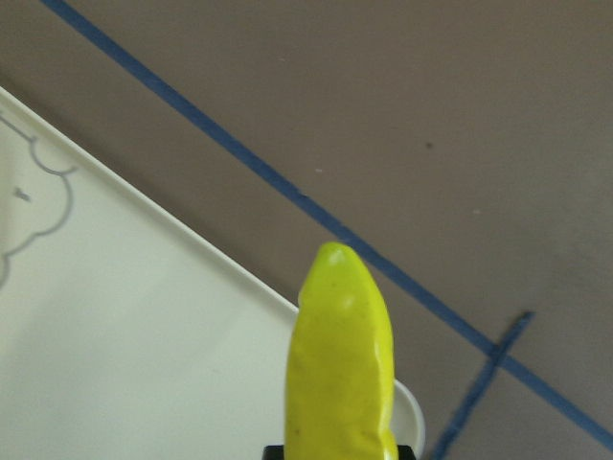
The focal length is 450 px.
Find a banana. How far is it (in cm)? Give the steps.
Location: (339, 379)
Endpoints: (289, 351), (392, 351)
Size in the image = 392 - 289 = 103 px
Physical size: about 3.2 cm
Distance = focal length * physical size / size in the image = 450 * 3.2 / 103 = 14.0 cm
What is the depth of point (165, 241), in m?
0.28
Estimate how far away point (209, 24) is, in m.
0.29
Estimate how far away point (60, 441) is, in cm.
25.8
